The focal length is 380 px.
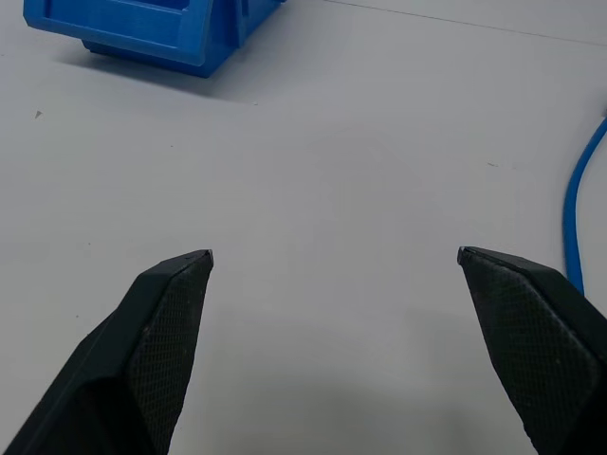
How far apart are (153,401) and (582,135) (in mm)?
269

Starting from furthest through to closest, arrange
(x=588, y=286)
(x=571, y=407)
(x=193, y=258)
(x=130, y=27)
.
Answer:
(x=130, y=27) > (x=588, y=286) > (x=193, y=258) > (x=571, y=407)

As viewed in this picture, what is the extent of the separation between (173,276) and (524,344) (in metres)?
0.07

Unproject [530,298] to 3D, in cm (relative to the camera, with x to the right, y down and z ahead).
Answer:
(4.5, 1.4, 7.1)

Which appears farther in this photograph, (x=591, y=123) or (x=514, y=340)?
(x=591, y=123)

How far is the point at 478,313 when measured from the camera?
0.09 metres

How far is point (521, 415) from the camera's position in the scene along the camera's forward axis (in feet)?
0.24

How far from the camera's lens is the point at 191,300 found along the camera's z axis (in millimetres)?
85

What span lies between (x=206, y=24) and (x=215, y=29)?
0.03 metres

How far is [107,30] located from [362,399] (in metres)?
0.24

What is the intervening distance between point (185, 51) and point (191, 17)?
1.8cm

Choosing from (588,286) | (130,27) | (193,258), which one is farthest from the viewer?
(130,27)

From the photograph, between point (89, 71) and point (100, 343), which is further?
point (89, 71)

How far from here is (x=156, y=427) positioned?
2.56 inches

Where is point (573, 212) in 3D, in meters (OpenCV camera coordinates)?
(0.135, -0.007, 0.181)

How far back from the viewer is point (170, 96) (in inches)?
8.98

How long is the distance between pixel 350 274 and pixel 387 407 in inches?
2.15

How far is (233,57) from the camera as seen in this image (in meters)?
0.26

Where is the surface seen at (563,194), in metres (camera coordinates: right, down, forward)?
(0.137, -0.017, 0.192)

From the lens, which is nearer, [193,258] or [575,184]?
[193,258]

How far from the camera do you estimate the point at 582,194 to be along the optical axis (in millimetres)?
193

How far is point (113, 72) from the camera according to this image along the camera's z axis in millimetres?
241

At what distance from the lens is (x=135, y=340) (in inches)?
2.41
